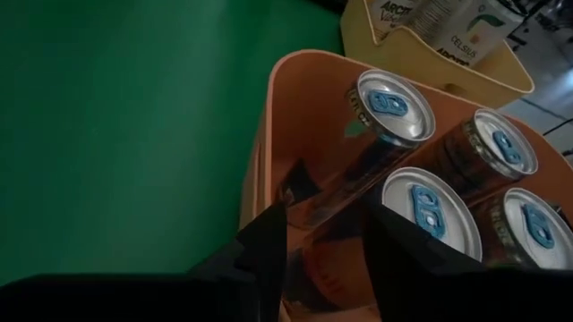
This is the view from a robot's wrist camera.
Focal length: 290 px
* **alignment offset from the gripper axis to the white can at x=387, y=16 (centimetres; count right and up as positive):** [12.2, 10.4]
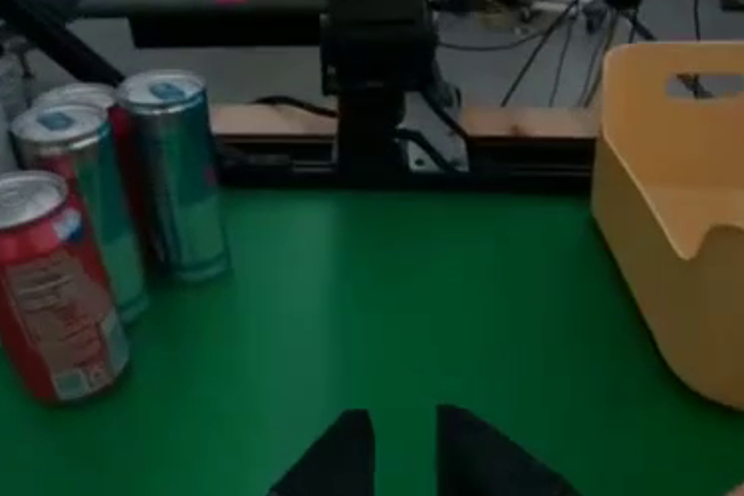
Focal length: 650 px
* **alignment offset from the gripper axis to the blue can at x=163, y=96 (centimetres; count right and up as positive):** [-11.0, 4.9]
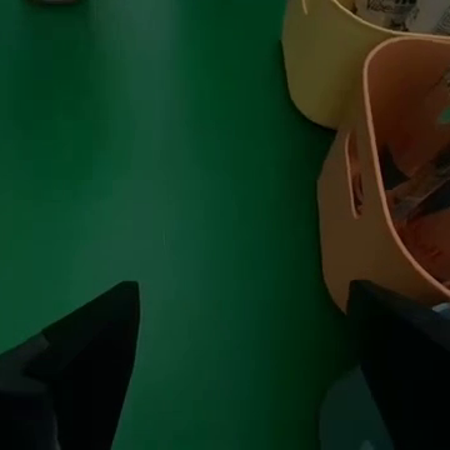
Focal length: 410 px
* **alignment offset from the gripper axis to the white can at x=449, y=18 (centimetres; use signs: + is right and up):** [17.2, 9.5]
